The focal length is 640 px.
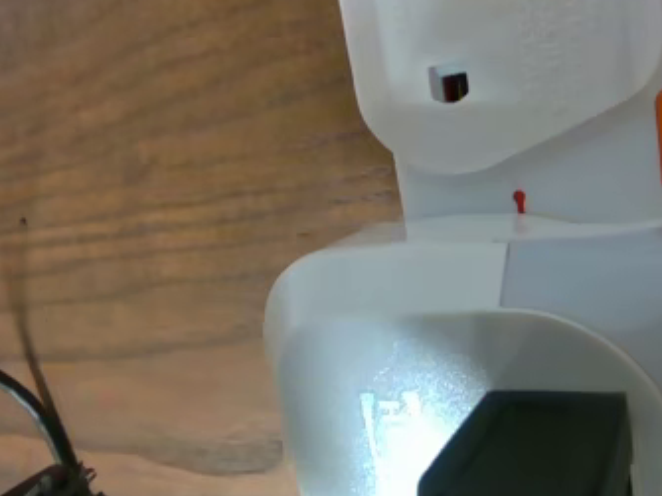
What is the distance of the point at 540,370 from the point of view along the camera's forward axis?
0.070 m

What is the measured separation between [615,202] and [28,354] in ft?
0.608

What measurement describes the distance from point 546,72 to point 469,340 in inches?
1.68

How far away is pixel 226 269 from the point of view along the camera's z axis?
0.165 m

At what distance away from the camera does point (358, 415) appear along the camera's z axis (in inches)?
3.37

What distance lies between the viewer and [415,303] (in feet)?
0.258

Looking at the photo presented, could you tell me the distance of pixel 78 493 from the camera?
102 millimetres

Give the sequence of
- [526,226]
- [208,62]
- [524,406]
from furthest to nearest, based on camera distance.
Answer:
[208,62] > [526,226] > [524,406]

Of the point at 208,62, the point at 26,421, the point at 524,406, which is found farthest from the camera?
the point at 26,421

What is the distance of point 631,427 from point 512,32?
0.058 meters

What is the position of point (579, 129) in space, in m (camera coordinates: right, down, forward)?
(0.037, -0.017, 0.092)

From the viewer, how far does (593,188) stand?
0.308ft

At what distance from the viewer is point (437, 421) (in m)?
0.078

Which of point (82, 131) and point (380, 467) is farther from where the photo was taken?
point (82, 131)

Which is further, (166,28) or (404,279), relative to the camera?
(166,28)

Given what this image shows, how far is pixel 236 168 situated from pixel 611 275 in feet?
0.343

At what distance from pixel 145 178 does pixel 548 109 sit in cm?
11.2

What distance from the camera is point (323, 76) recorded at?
14.1 cm

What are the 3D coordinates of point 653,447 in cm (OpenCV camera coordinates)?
(3.5, 2.2, 6.6)

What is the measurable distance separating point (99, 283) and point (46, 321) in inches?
1.13

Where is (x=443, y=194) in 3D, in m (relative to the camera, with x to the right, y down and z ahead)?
(0.019, -0.009, 0.105)

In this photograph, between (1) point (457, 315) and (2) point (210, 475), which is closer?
(1) point (457, 315)

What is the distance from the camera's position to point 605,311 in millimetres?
68
